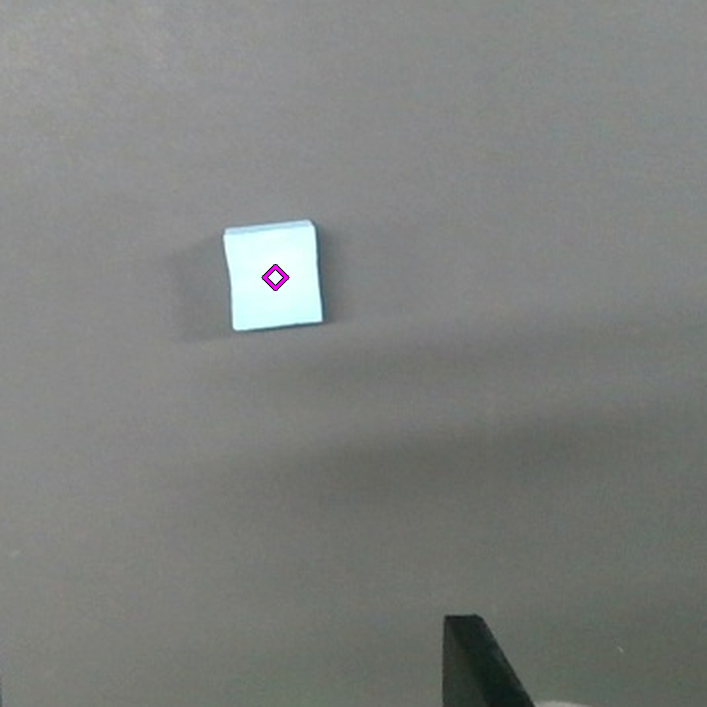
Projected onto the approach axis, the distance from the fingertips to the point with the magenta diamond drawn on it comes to 0.34 meters.
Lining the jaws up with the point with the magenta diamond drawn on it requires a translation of 0.01 meters right and 0.10 meters up.
